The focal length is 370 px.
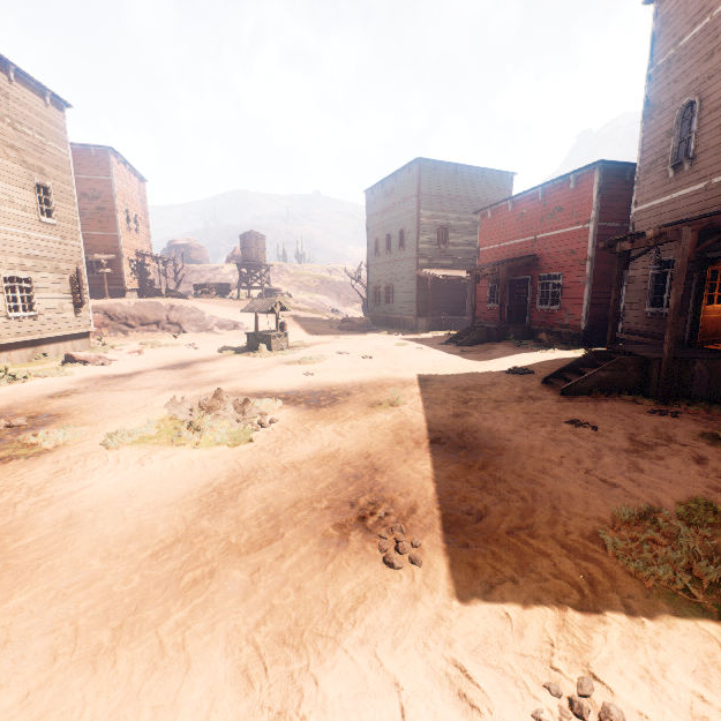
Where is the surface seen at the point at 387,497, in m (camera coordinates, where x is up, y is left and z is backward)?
(-1.67, -0.32, -4.53)

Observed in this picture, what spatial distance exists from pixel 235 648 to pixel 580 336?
52.1 ft

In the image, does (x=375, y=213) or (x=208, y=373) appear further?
(x=375, y=213)

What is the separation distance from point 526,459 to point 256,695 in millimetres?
4459

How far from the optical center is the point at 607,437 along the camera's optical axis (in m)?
6.25

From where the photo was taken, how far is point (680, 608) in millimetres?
2913

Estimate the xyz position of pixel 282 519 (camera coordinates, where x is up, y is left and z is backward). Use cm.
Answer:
(-176, 87, -410)

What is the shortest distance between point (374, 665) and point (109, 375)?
494 inches

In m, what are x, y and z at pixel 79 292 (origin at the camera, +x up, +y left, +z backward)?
(3.16, 12.98, -16.91)

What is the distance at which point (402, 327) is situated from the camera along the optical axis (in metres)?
27.5

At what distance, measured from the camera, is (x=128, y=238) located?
30001mm

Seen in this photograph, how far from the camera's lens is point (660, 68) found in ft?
35.6

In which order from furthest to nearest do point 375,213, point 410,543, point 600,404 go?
point 375,213
point 600,404
point 410,543

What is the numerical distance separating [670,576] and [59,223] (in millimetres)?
21973

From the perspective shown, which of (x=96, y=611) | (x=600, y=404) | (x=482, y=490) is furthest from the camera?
(x=600, y=404)

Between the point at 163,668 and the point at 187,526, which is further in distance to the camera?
the point at 187,526

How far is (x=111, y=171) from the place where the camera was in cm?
2745

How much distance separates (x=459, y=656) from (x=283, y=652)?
1.21 m

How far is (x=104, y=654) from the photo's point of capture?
8.43 feet

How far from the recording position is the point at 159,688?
7.71ft

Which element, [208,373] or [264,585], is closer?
[264,585]

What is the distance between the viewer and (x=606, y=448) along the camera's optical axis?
19.0ft

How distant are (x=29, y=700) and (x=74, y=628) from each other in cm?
52
